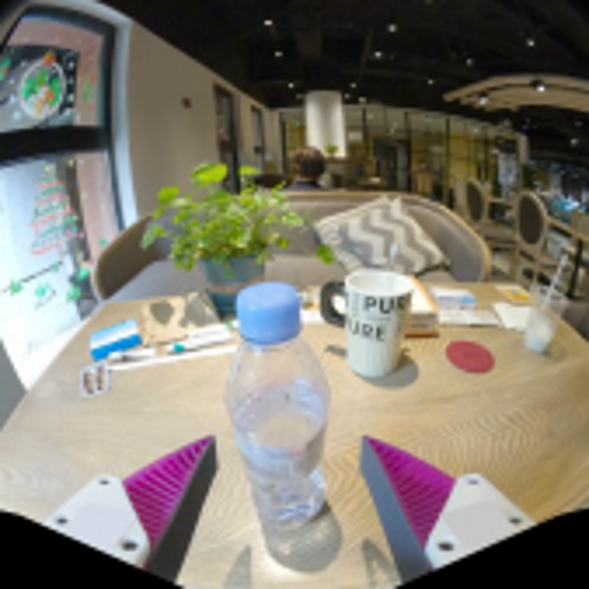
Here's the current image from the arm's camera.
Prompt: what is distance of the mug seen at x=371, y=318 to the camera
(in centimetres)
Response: 36.7

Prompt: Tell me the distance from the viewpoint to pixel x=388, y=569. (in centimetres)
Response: 16.3

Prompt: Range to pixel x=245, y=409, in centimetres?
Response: 14.6

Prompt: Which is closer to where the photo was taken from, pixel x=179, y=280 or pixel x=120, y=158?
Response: pixel x=179, y=280

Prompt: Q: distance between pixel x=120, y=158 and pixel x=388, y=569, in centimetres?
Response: 211.3

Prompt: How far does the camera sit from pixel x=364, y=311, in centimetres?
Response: 36.9

